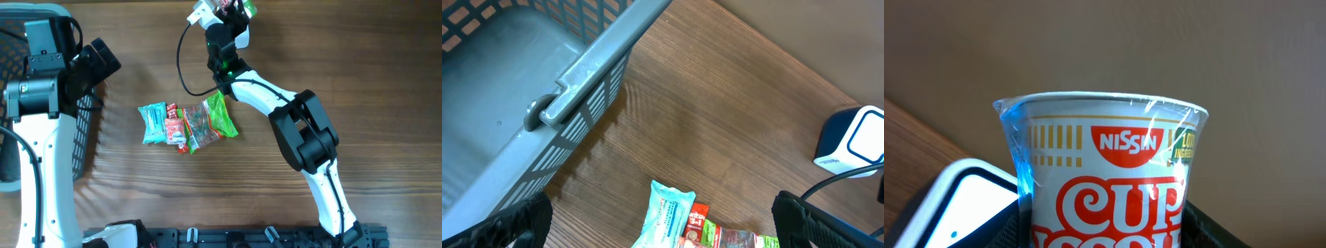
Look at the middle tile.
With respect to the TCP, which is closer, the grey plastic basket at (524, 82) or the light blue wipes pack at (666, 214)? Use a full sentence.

Of the grey plastic basket at (524, 82) and the light blue wipes pack at (666, 214), the one with less distance to the fingertips is the light blue wipes pack.

